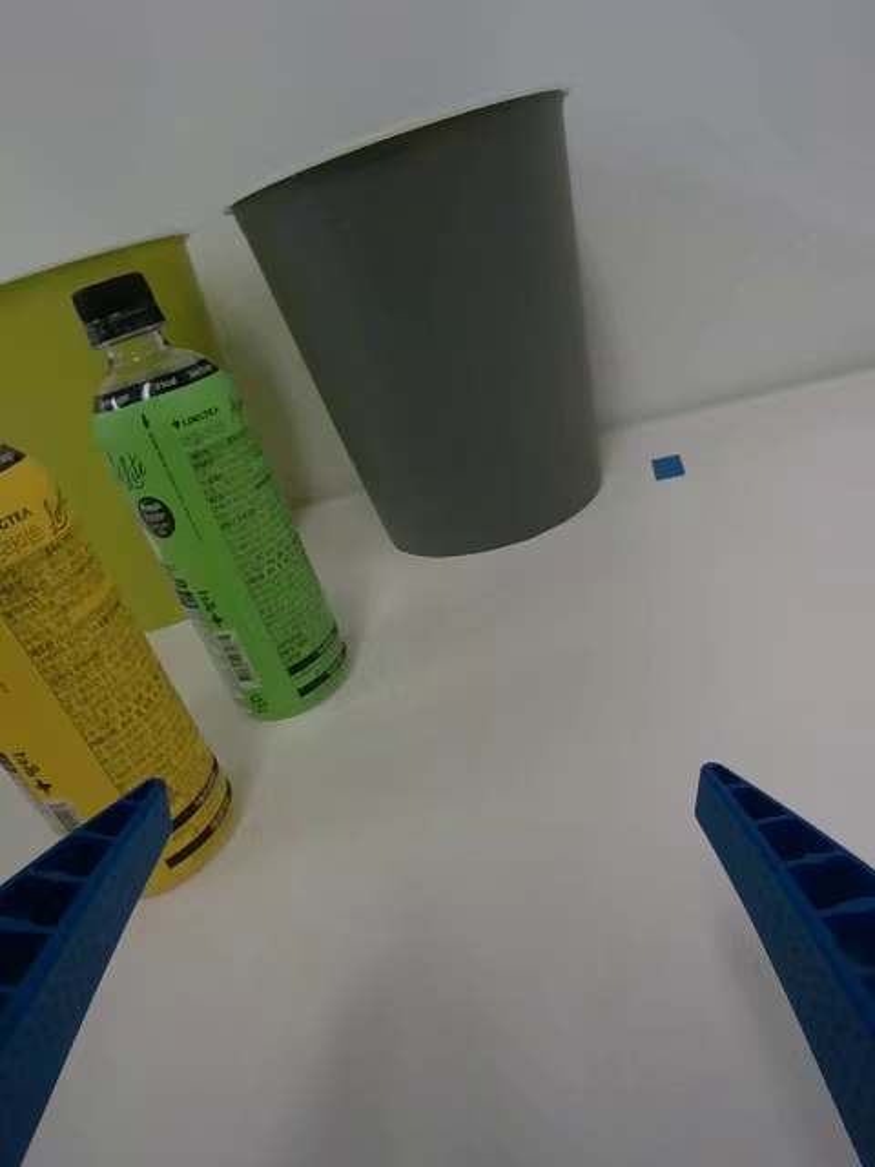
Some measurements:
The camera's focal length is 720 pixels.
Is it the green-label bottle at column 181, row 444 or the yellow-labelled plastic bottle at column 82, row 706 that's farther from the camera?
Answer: green-label bottle
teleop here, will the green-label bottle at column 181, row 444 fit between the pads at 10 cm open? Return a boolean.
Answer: True
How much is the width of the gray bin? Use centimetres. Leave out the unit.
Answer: 16.6
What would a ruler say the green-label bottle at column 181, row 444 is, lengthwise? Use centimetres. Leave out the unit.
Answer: 20.4
